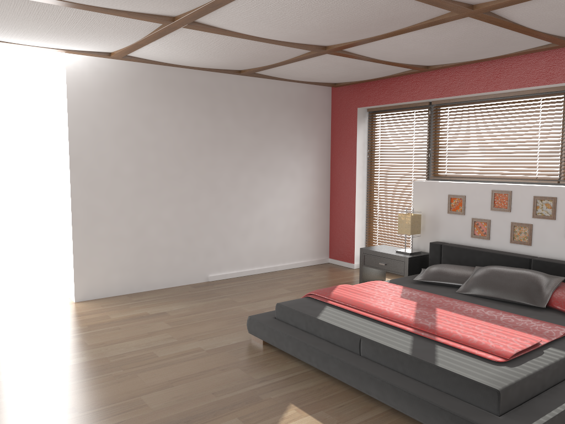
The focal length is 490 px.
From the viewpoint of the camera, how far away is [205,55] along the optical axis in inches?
168

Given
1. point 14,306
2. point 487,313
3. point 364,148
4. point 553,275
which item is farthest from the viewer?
point 364,148

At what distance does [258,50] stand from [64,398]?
2992mm

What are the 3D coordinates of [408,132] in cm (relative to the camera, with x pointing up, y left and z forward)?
(97, -153, 596)

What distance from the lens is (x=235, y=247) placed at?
19.5ft

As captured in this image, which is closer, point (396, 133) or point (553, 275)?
point (553, 275)

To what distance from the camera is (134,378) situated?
10.4ft

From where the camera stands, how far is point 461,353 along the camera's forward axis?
282 centimetres

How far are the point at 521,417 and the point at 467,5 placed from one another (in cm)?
238

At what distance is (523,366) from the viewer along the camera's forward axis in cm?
264

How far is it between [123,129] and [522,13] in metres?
3.71

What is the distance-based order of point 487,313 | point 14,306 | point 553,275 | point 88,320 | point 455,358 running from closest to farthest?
point 455,358, point 487,313, point 553,275, point 88,320, point 14,306

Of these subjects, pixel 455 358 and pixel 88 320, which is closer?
pixel 455 358

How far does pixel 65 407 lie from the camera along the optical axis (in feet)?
9.19

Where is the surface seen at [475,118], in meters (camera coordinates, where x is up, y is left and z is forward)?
(0.98, -2.05, 5.18)

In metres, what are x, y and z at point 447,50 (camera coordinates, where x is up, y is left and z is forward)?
(1.33, -1.36, 4.02)

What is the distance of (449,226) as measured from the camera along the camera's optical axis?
17.0 feet

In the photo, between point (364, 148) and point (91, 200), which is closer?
point (91, 200)

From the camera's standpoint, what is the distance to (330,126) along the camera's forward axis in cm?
671

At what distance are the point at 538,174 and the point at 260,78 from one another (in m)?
3.26

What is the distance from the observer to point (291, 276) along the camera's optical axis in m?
6.05

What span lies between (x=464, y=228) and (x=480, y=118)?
46.2 inches

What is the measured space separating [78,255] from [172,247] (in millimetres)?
1002
